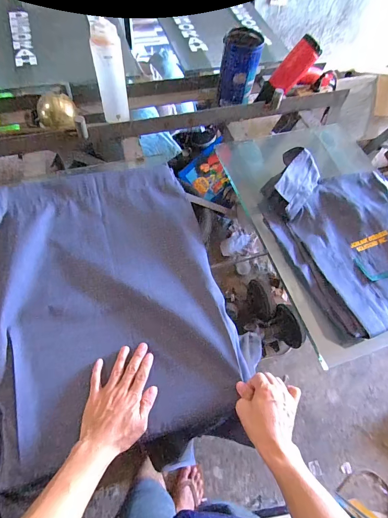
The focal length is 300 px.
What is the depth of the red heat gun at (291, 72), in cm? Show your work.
Edges: (310, 35), (254, 102)
True span ≈ 26.0 cm
Apparent span = √((310 − 254)² + (102 − 35)²) = 87 px
Depth = focal length × true span ÷ apparent span = 300 × 26.0 ÷ 87 = 89.7 cm
